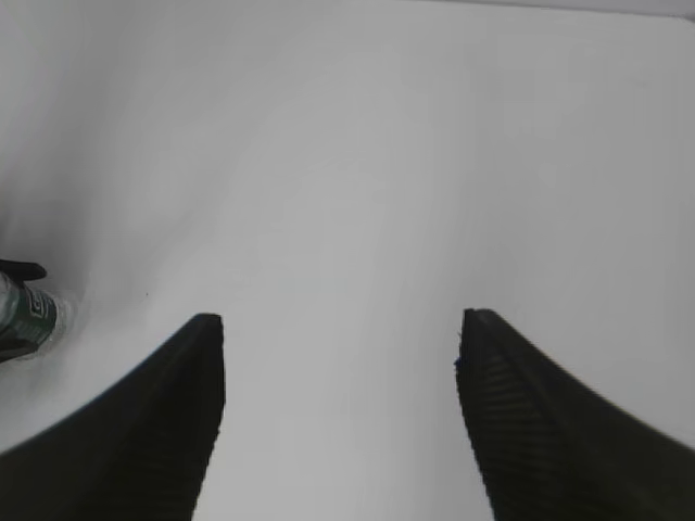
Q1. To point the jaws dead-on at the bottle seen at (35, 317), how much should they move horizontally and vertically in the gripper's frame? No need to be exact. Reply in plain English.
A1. The alignment correction needed for the bottle seen at (35, 317) in the gripper frame is 0.23 meters to the left and 0.15 meters down.

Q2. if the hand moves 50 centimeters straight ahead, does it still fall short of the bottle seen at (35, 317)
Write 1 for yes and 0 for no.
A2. 0

